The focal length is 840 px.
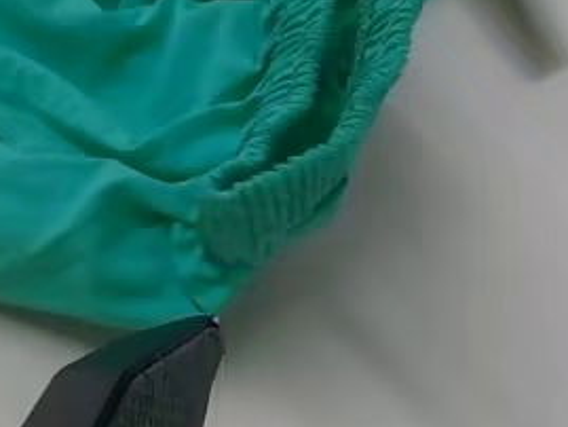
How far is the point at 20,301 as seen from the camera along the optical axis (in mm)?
177

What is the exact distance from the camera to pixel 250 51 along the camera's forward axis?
0.212 meters

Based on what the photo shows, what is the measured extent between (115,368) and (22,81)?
0.139 metres

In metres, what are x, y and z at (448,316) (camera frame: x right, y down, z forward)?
(0.042, 0.026, 0.207)

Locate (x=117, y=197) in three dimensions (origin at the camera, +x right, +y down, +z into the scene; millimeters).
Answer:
(-33, -3, 178)

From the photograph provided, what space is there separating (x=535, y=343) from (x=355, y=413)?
0.175 ft

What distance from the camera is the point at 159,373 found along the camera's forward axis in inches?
3.30

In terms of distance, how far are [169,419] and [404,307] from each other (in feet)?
0.416

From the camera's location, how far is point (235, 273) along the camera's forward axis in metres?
0.179

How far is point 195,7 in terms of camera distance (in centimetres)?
22.2

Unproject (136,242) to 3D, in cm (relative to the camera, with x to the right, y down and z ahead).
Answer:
(-3.0, 0.6, 17.9)

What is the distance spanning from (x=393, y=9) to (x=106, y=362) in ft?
0.354

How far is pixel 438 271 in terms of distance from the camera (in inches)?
8.42

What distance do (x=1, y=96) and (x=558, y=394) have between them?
0.150 meters

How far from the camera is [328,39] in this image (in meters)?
0.180

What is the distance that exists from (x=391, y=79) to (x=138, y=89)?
0.077 m

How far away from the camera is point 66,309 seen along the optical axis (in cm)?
17.7

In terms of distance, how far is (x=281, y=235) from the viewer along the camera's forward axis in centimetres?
17.1
